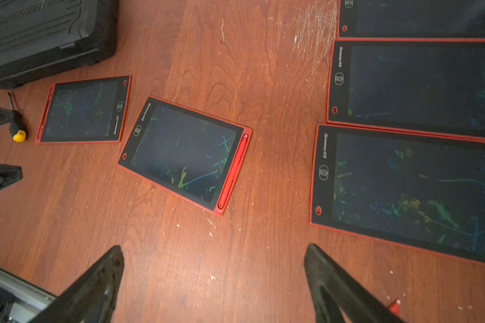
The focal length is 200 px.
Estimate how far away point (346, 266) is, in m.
0.258
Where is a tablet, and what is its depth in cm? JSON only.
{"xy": [184, 152], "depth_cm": 34.6}
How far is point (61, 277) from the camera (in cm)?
33.8
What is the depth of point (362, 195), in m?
0.273
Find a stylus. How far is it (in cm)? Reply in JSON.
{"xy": [234, 170], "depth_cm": 32.0}
